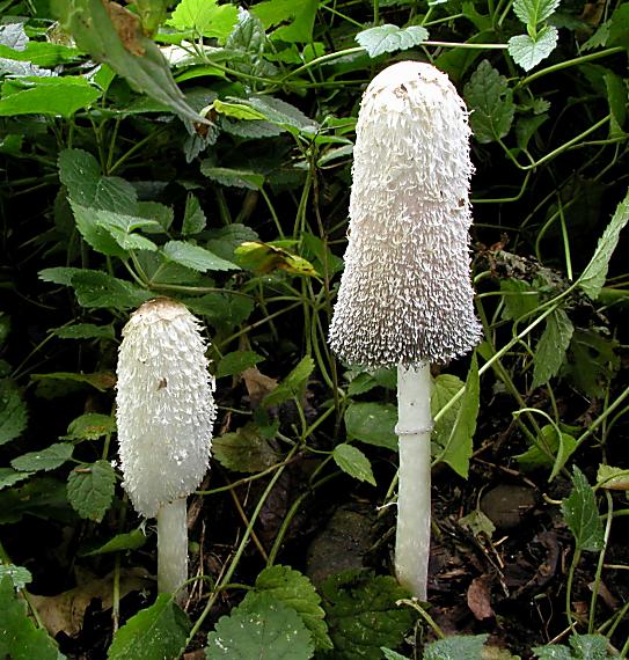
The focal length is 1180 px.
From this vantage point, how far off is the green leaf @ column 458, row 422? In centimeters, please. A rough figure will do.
51 cm

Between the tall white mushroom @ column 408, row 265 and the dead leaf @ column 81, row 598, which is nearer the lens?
the tall white mushroom

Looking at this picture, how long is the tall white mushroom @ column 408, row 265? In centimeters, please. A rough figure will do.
21 cm

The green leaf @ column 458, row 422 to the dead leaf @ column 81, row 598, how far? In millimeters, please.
201 mm

